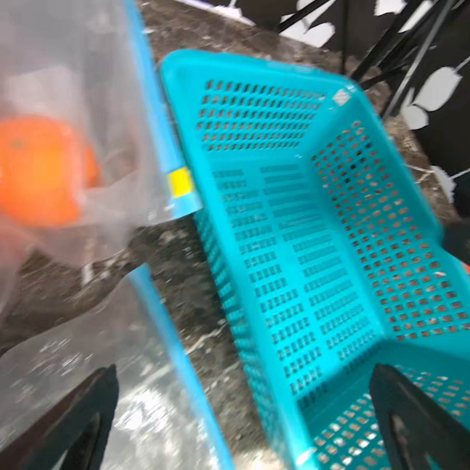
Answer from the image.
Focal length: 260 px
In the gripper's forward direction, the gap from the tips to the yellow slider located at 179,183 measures 3.1 inches.
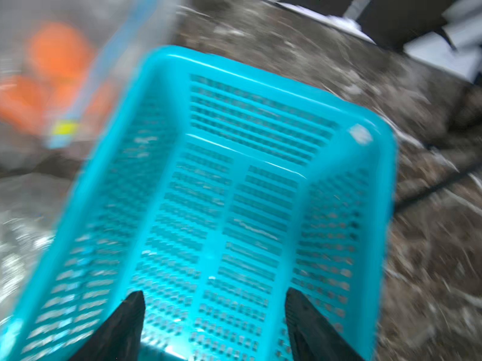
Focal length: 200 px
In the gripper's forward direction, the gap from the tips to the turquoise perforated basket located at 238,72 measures 6.9 inches.
